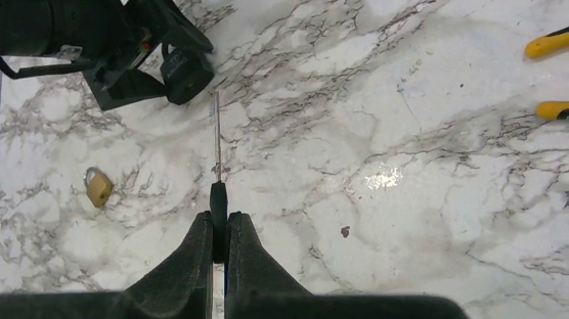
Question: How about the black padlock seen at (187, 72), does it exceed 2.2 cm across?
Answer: yes

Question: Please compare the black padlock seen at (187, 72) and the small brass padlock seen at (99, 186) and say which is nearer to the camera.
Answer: black padlock

